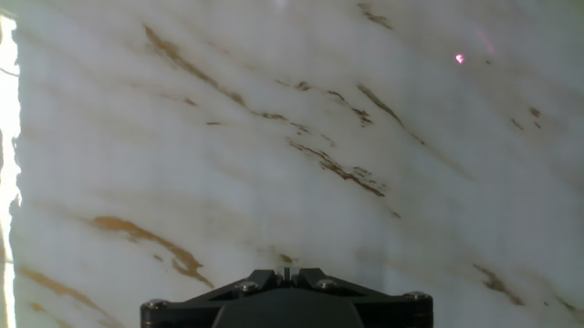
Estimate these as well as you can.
From the camera, how far is the spot at <404, 191>, in mm? 329
Please give distance of the spot at <170, 238> from the spot at <138, 86>. [mm] 123
Find out if the spot at <138, 86> is farther than 700 mm from the camera
Reply YES or NO. NO.
Quick one: depth of the spot at <499, 146>, in mm? 326
Estimate the camera's range to the spot at <170, 238>. [mm] 331
the depth at the spot at <368, 190>, in mm? 329
